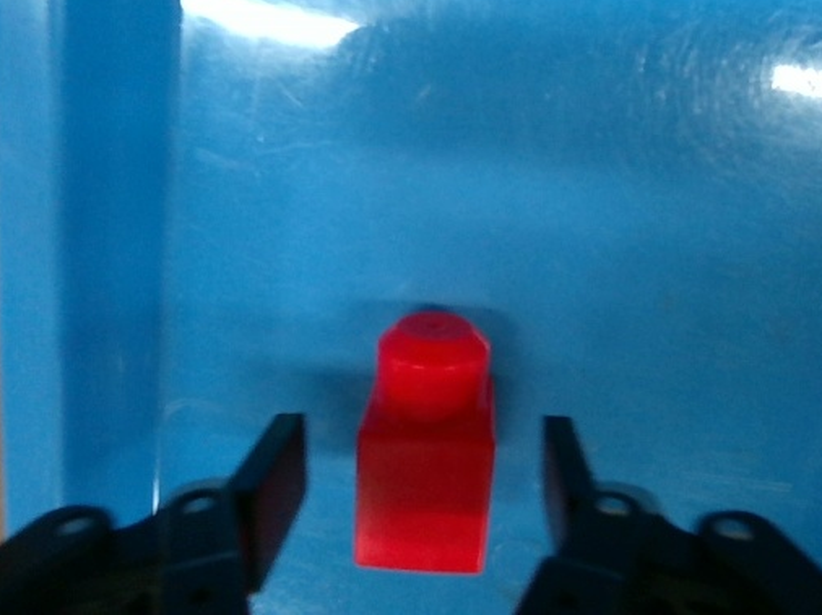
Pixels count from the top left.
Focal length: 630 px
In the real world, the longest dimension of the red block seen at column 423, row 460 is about six centimetres.
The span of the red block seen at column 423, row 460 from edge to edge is three centimetres.
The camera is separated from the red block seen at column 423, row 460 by fourteen centimetres.
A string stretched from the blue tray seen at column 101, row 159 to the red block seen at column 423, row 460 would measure ten centimetres.
